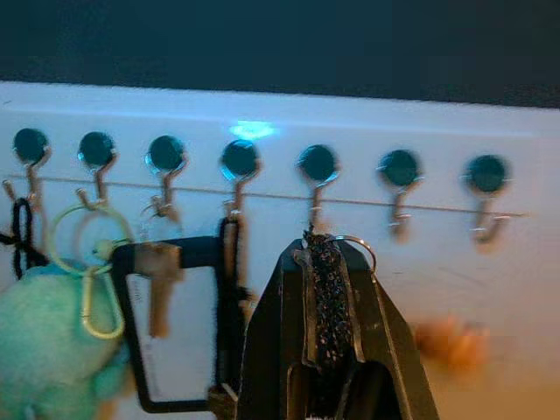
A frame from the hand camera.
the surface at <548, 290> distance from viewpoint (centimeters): 17
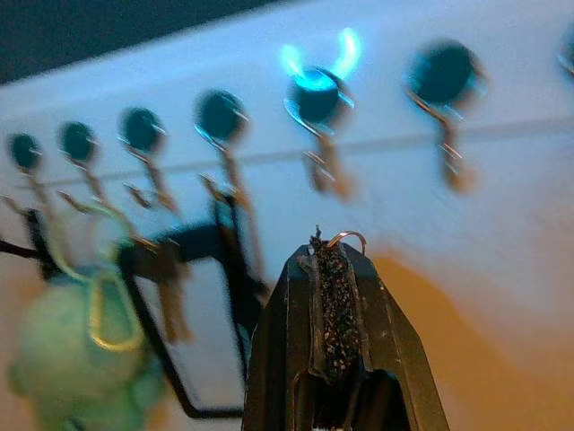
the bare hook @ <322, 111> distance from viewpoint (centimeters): 13
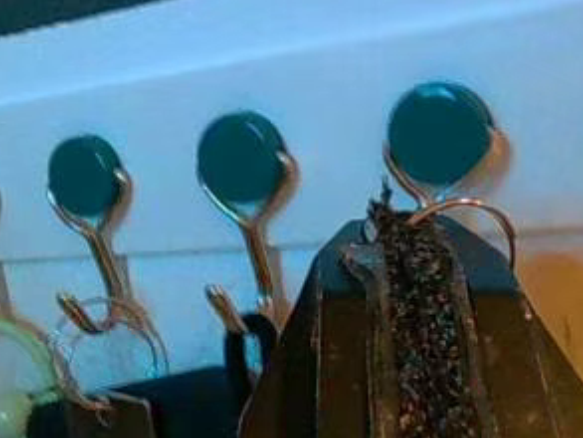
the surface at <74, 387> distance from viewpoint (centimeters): 20
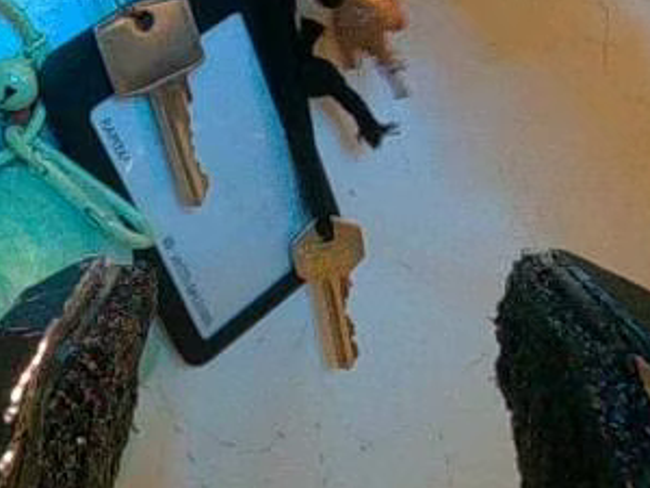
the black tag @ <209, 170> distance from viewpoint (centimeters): 24
